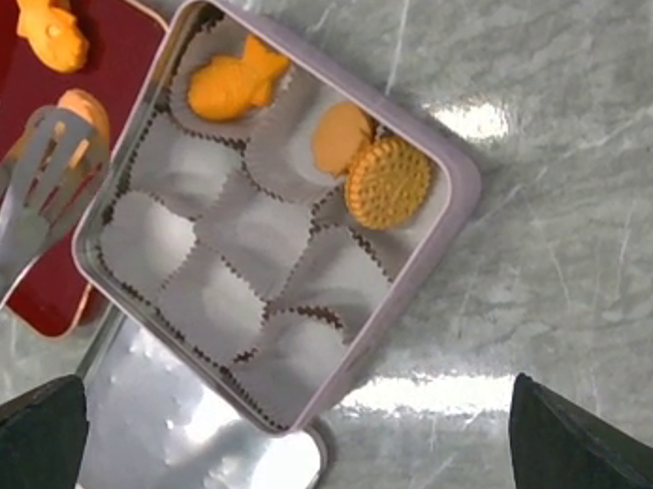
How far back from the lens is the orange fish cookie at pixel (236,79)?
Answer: Roughly 43.0 centimetres
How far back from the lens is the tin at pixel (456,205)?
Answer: Roughly 36.2 centimetres
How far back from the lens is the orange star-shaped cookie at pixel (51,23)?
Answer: Roughly 48.5 centimetres
